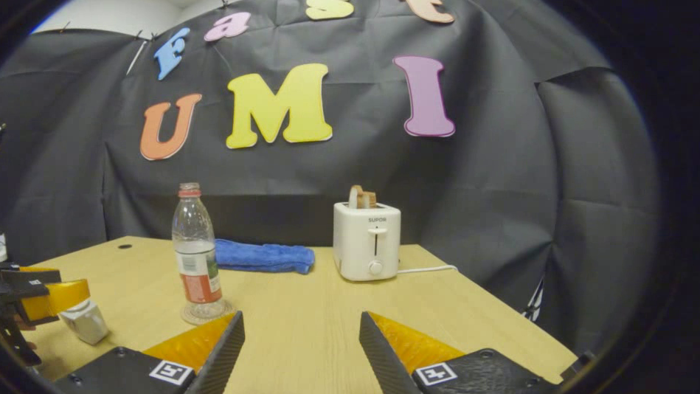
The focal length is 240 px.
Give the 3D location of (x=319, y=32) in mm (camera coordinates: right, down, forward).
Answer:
(-79, -756, 738)

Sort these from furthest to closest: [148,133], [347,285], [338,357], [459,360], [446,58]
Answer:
[148,133] → [446,58] → [347,285] → [338,357] → [459,360]

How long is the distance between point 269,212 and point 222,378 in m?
0.698

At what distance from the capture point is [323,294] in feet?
1.419

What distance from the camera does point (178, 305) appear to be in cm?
30.1

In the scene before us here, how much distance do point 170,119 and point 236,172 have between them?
0.510 m

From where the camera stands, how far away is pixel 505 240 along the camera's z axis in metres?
0.664

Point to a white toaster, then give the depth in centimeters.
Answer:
[366,240], 46.8 centimeters

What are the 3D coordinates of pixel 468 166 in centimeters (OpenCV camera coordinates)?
(38.0, -11.3, 68.3)

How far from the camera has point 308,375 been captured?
0.198 m

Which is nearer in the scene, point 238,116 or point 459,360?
point 459,360

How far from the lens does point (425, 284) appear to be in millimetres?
476

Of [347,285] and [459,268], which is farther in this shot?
[459,268]

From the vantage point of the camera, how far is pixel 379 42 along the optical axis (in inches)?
28.26

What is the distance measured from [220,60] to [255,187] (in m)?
0.707

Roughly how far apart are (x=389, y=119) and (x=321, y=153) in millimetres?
249

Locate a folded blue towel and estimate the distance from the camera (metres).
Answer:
[262,256], 0.564 metres

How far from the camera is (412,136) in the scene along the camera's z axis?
2.281 ft

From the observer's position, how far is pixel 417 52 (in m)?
0.700

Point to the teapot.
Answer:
(84, 321)
